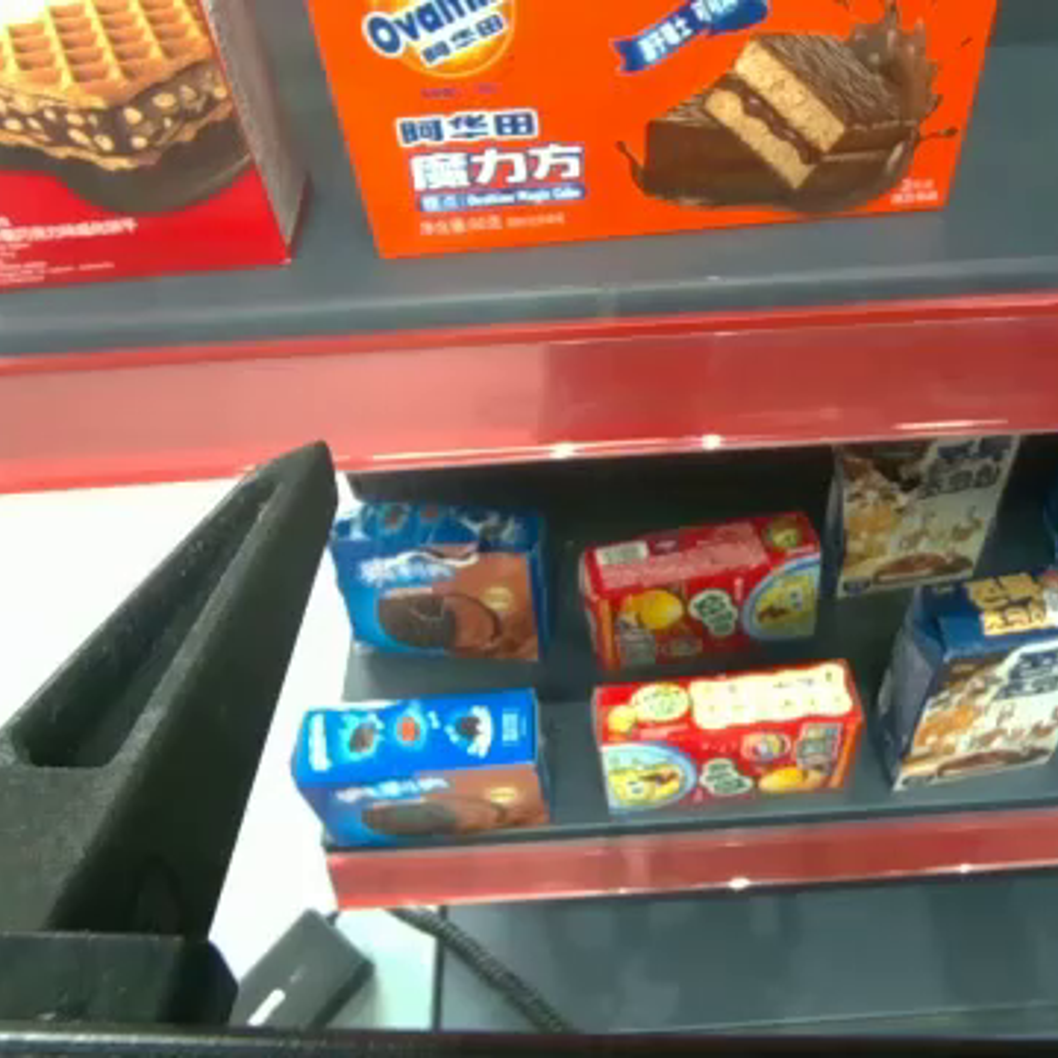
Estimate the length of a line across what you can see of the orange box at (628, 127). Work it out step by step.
Physical size ≈ 15.0 cm
Edges: (345, 127), (962, 127)
Apparent size = 962 - 345 = 617 px
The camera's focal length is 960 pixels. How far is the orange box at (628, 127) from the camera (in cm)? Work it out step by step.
Distance = focal length × physical size / apparent size = 960 × 15.0 / 617 = 23.3 cm
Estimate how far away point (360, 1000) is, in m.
0.821
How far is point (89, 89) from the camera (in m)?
0.211
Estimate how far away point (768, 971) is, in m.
0.773
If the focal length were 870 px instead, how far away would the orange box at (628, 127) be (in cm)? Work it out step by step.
Distance = focal length × physical size / apparent size = 870 × 15.0 / 617 = 21.2 cm
